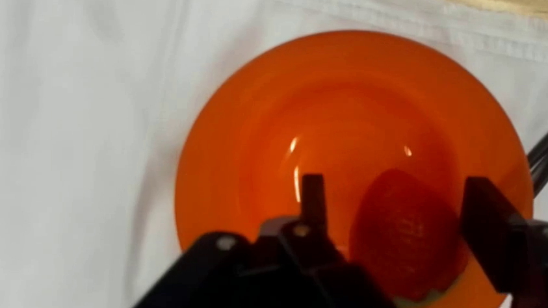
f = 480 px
Q: In the actual world, point column 464, row 305 is how far from the orange bowl seen at column 351, row 61?
A: 96 mm.
Q: Depth estimate for point column 464, row 305, please.
A: 163 mm.
Q: Point column 247, row 245 — depth?
A: 117 mm.
Q: Compared with the white cloth seen at column 46, row 115, is the orange bowl seen at column 351, row 61 farther from the camera? Reply YES or NO.
A: NO.
